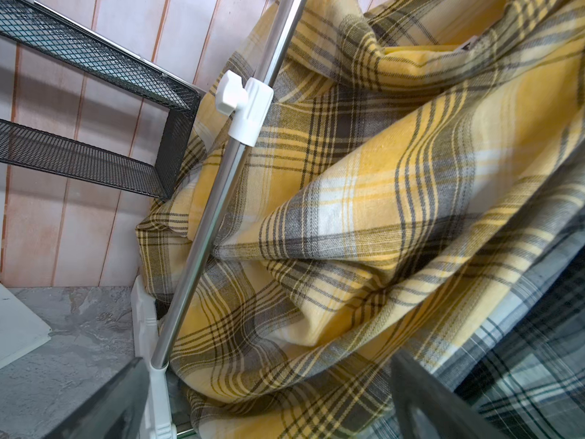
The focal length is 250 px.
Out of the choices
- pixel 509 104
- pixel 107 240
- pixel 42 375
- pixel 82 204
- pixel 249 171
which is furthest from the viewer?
pixel 107 240

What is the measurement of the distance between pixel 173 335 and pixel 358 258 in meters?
0.255

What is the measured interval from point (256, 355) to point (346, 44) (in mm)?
305

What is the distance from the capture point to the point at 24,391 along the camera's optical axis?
0.267 m

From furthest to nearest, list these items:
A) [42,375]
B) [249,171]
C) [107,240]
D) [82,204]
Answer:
[107,240] > [82,204] > [42,375] > [249,171]

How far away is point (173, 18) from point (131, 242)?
0.361 m

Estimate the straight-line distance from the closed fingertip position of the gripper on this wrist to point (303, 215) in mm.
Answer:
137

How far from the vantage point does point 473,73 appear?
19.3cm

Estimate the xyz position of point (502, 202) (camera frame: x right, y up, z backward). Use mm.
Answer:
(143, 11, -183)

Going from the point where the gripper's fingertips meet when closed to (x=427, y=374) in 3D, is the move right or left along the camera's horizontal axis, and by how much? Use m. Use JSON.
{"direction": "right", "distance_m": 0.051}

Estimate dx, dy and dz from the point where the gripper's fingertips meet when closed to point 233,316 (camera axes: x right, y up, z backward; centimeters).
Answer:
(-6.7, -6.3, -21.2)

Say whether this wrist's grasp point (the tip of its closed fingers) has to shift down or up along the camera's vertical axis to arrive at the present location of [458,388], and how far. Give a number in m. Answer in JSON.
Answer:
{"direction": "down", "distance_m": 0.115}

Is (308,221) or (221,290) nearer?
(308,221)

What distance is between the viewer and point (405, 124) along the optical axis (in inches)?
8.25

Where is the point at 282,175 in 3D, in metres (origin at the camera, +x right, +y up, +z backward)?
(-0.012, 0.043, -0.259)

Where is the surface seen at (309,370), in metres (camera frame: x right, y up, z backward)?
(0.014, -0.133, -0.231)

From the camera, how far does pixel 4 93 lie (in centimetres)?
27.9

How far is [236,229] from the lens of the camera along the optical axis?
26.4cm

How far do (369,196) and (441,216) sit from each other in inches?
2.11

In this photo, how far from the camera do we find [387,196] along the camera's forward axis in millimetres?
207

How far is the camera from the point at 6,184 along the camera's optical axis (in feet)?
1.031

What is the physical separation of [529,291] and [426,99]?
0.177m

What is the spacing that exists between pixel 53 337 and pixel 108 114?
32.3 cm

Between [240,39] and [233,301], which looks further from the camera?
[240,39]

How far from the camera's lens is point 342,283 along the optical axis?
220mm

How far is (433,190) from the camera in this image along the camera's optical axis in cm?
19.8

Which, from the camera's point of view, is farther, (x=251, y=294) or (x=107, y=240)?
(x=107, y=240)
